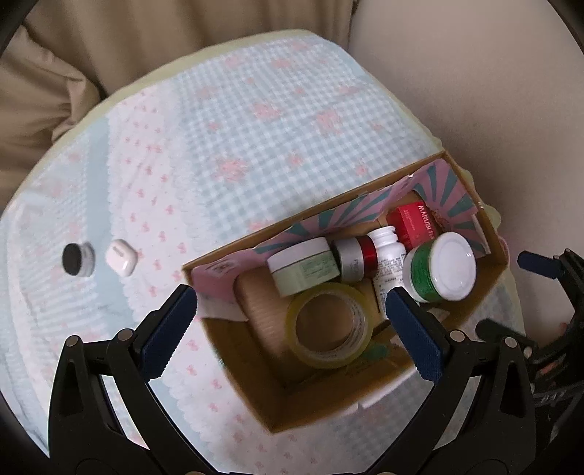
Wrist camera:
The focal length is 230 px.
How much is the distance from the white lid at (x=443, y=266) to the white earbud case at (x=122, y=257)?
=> It's about 40.8 cm.
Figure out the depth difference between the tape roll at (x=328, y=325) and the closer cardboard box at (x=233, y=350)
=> Roughly 6.7 cm farther from the camera.
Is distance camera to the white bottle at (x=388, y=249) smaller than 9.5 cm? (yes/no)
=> no
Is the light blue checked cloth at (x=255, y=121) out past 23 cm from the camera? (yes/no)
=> yes
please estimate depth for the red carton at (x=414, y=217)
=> About 23.8 cm from the camera.
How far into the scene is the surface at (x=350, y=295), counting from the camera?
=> Approximately 22.4 cm.
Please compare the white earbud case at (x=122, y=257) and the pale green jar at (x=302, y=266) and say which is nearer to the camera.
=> The pale green jar sits closer.
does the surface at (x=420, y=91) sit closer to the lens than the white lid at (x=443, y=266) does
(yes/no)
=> no
